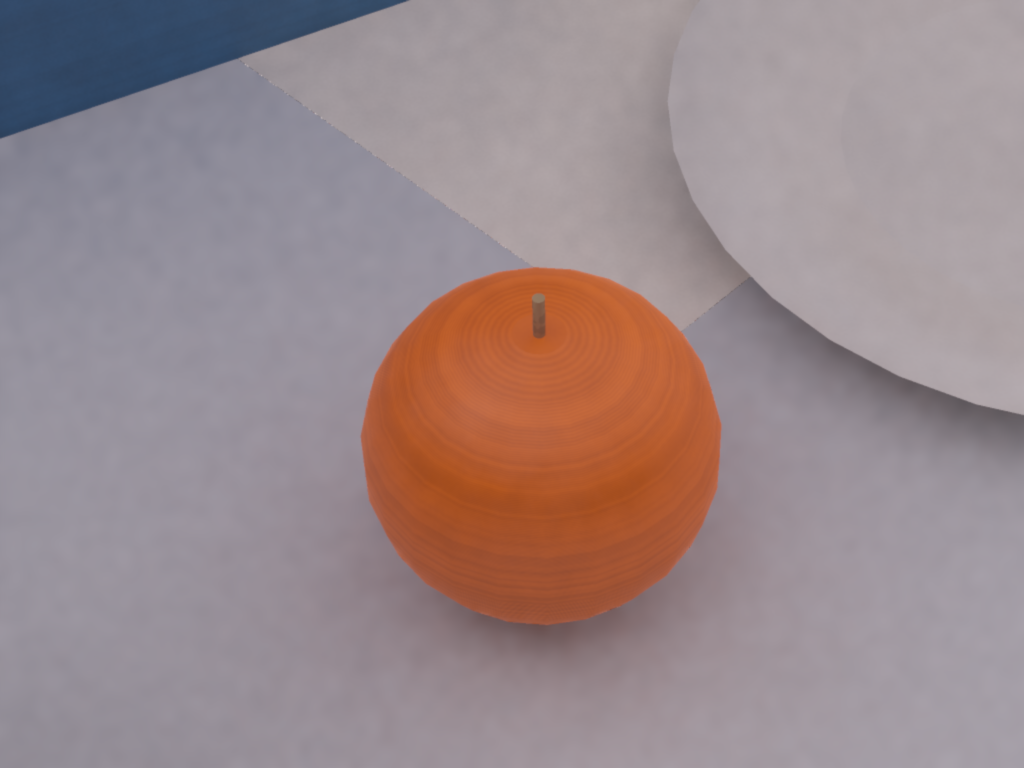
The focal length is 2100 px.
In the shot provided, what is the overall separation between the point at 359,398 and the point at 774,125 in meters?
0.13

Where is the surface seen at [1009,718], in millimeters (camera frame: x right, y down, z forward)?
(102, 68, 430)

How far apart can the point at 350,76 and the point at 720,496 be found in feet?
0.56

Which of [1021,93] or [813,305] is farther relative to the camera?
[1021,93]

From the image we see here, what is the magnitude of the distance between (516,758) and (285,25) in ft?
0.76

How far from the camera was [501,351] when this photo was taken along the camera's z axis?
1.336 ft

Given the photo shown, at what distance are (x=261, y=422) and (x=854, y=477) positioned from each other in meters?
0.14

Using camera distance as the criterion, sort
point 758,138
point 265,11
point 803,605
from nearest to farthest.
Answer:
1. point 803,605
2. point 758,138
3. point 265,11

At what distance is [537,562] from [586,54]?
0.20 m

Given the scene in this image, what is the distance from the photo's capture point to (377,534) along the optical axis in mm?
464

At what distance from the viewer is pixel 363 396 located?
19.29 inches

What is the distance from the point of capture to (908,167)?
0.53m

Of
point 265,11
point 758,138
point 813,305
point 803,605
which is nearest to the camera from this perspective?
point 803,605

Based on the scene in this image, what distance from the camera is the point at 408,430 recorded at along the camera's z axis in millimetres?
410

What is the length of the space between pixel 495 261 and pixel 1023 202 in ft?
0.43

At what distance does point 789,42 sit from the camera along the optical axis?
21.72 inches

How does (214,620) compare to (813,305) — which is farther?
(813,305)

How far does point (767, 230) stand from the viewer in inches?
19.78

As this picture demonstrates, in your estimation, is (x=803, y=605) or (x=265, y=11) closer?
(x=803, y=605)

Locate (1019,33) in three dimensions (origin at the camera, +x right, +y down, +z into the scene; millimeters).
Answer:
(136, -94, 562)

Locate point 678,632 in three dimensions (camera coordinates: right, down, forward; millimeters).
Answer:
(35, 53, 445)

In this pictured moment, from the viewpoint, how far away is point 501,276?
0.43 m

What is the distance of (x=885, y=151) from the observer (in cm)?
53.4
